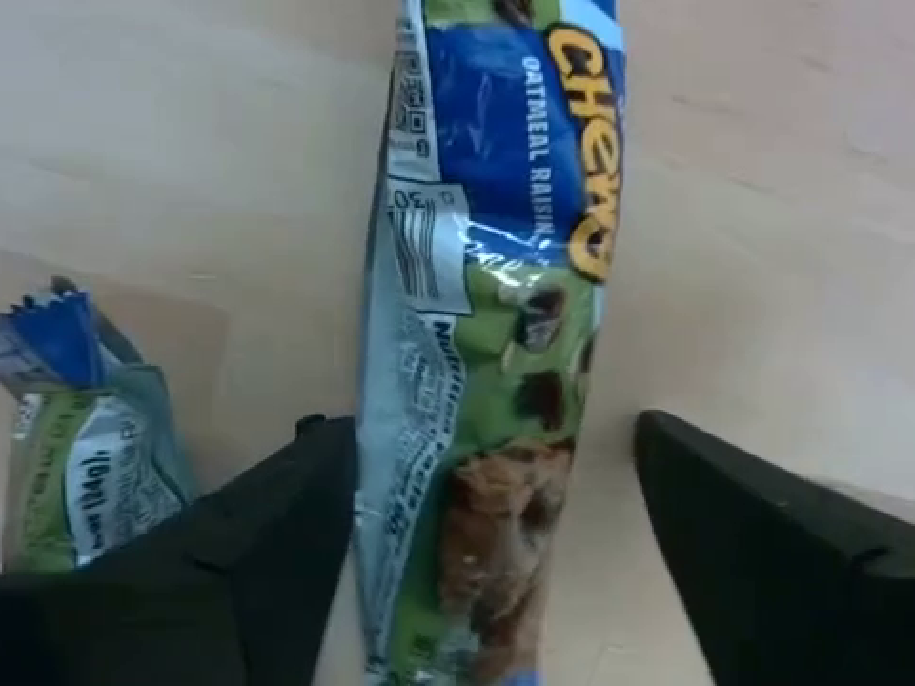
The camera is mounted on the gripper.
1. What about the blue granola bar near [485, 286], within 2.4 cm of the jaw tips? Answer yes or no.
No
